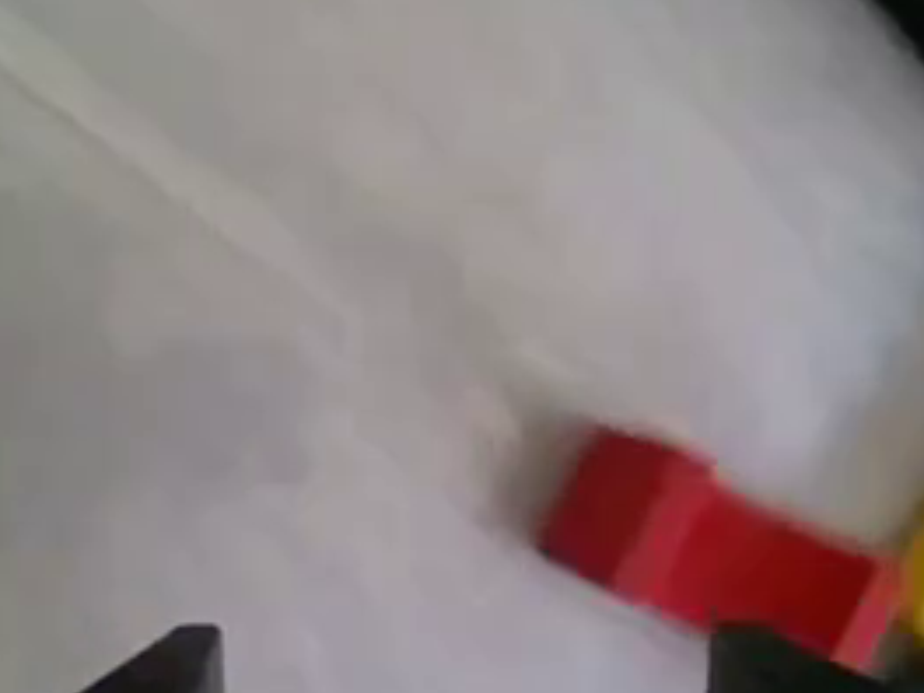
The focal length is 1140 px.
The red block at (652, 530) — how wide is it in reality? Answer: Looks like 2.6 centimeters.
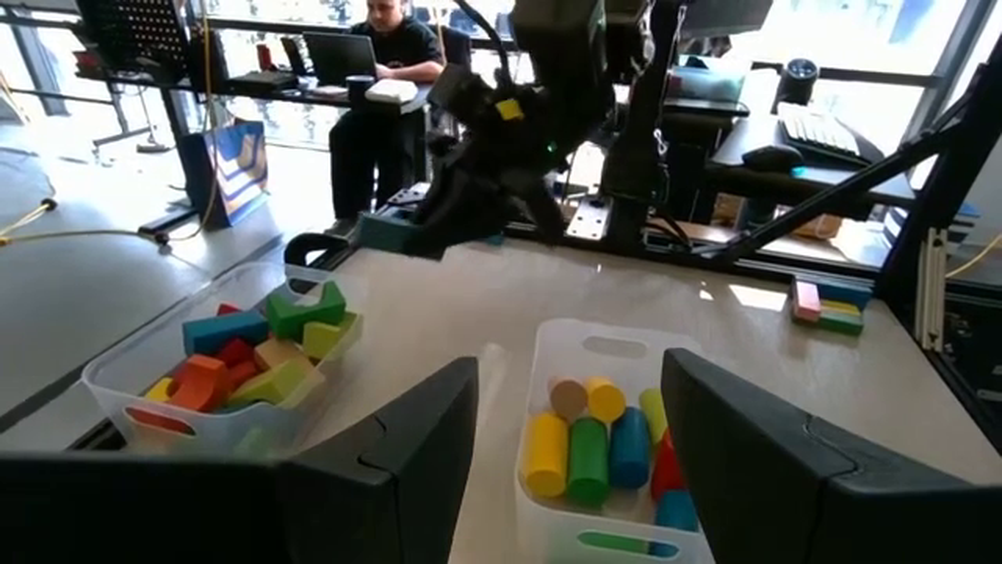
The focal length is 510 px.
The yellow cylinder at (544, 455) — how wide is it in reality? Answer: Looks like 3.3 centimeters.
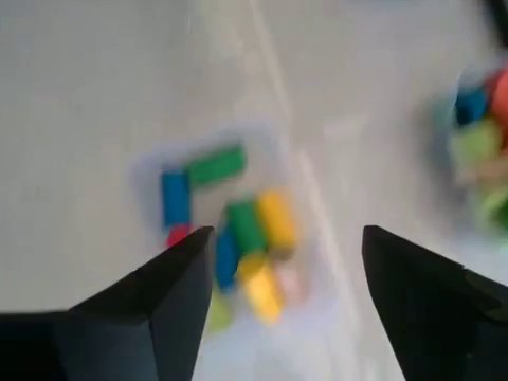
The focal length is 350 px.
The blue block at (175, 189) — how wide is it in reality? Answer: Looks like 2.8 centimeters.
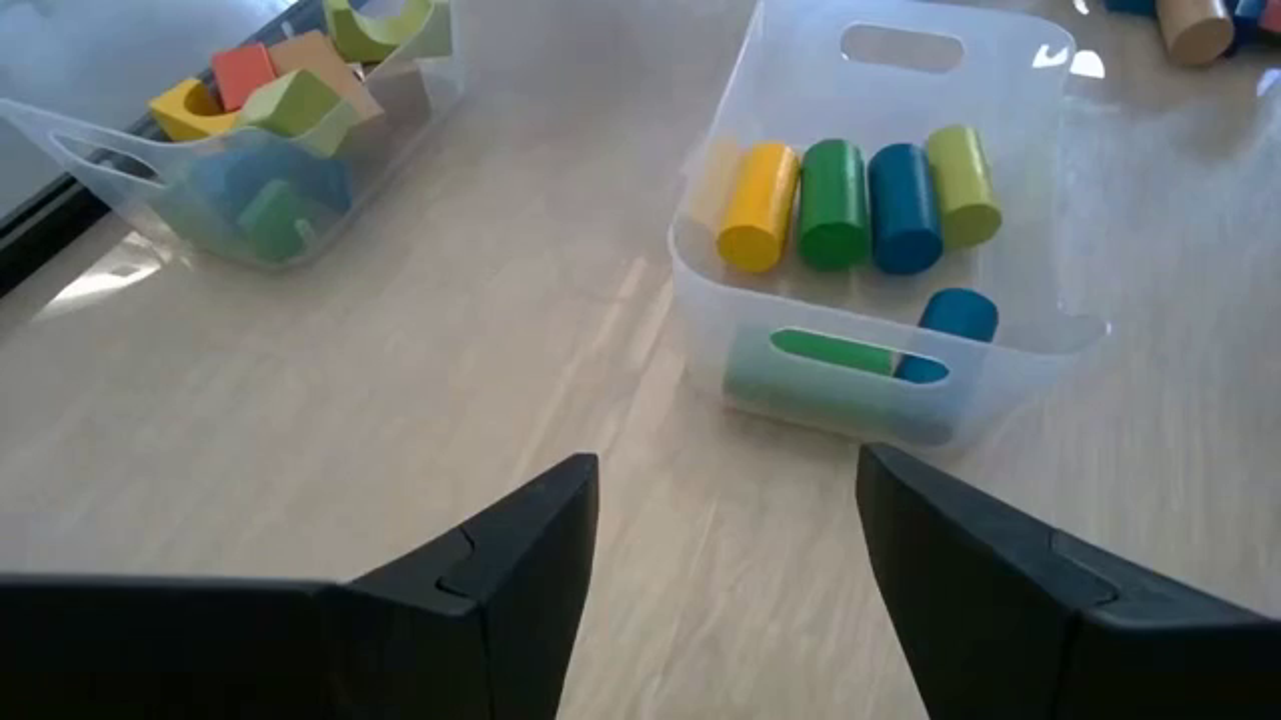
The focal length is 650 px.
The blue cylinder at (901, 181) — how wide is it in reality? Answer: Looks like 2.8 centimeters.
